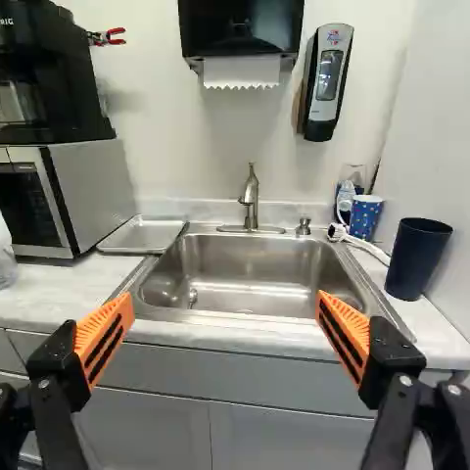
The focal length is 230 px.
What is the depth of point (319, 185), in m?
0.885
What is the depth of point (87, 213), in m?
0.682
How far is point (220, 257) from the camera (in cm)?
87.7
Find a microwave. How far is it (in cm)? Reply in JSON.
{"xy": [87, 191], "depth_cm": 67.6}
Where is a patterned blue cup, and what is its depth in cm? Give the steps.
Pixel: (366, 215)
Edges: (359, 238), (370, 195)
Size in pixels = sqrt((370 - 359)**2 + (238 - 195)**2) = 44 px
Actual size ~ 13.9 cm
Depth = focal length * actual size / size in pixels = 230 * 13.9 / 44 = 72.7 cm
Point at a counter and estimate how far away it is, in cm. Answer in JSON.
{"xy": [48, 295], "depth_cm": 55.1}
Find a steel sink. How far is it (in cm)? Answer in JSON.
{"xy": [253, 269], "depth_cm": 87.8}
